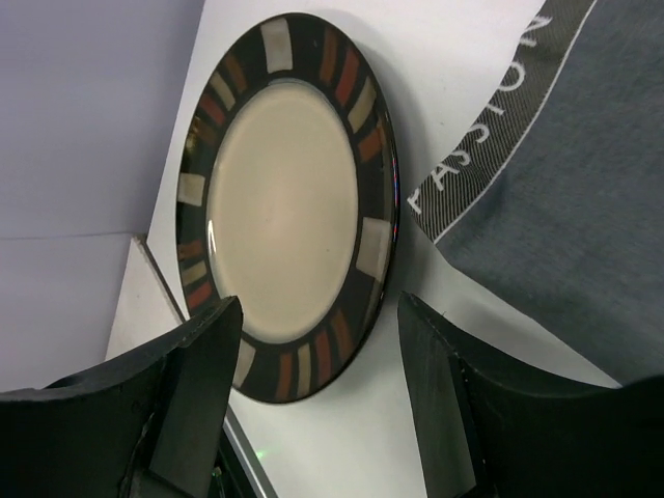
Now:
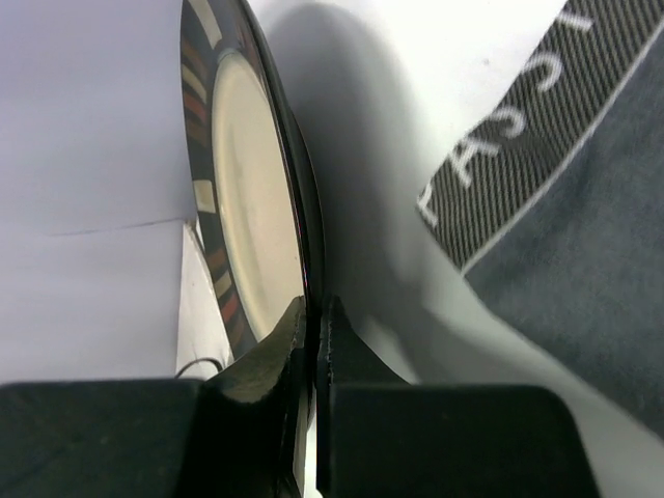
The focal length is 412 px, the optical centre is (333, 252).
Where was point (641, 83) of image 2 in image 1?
[526, 145]
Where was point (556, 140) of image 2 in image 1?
[486, 169]
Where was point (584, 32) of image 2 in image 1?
[499, 115]
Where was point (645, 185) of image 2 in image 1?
[529, 193]
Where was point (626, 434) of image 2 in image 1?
[521, 325]
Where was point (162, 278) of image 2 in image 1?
[100, 290]
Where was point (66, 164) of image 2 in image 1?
[26, 168]
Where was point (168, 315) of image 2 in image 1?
[99, 330]
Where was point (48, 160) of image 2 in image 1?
[7, 162]
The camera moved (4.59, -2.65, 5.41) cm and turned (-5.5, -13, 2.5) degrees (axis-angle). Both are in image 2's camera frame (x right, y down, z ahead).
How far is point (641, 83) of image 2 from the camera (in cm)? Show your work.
Same point in image 1: (526, 145)
Lens distortion: small
Without the rotation = (526, 145) rotated by (5.5, 13, -2.5) degrees = (659, 69)
Disparity in x = 659 − 641 = 18 px
Pixels from centre = 659 − 333 = 326 px
Depth = (focal length × move right − pixels from centre × move ahead) ÷ disparity = (412 × 4.59 − 326 × 5.41) ÷ 18 = (1891.08 − 1763.66) ÷ 18 = 127.42 ÷ 18 = 7.1 cm
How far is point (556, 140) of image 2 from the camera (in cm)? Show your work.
Same point in image 1: (486, 169)
Lens distortion: small
Without the rotation = (486, 169) rotated by (5.5, 13, -2.5) degrees = (605, 104)
Disparity in x = 605 − 556 = 49 px
Pixels from centre = 605 − 333 = 272 px
Depth = (focal length × move right − pixels from centre × move ahead) ÷ disparity = (412 × 4.59 − 272 × 5.41) ÷ 49 = (1891.08 − 1471.52) ÷ 49 = 419.56 ÷ 49 = 8.6 cm
